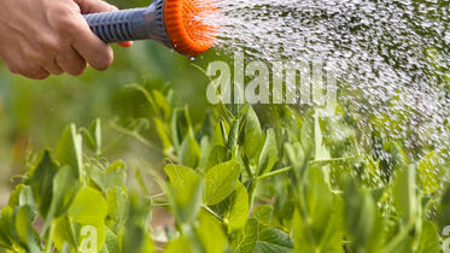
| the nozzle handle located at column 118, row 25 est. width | 0.03 m |
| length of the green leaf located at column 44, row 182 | 0.05 m |
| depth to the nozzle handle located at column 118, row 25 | 1.22 m |
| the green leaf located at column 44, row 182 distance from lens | 0.82 m |
